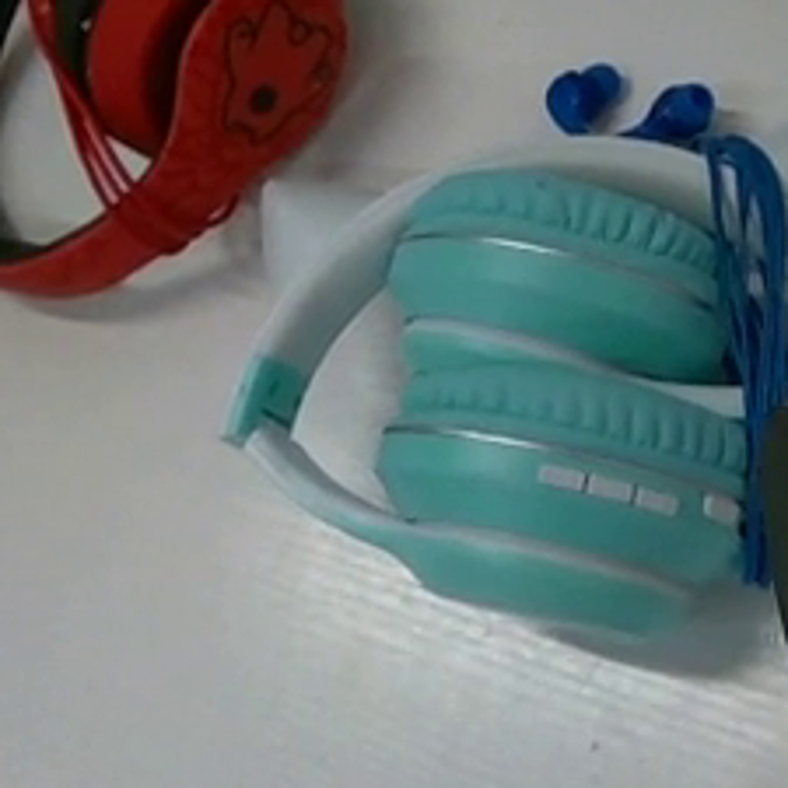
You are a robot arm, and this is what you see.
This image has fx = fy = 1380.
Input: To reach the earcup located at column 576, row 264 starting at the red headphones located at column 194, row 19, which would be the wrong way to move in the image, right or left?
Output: left
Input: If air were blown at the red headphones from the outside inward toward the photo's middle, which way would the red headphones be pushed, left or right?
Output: right
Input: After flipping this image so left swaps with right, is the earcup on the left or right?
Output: left
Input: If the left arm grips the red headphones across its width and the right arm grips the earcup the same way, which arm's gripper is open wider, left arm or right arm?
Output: left arm
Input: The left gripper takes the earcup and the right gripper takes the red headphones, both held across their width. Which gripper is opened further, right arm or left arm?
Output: right arm
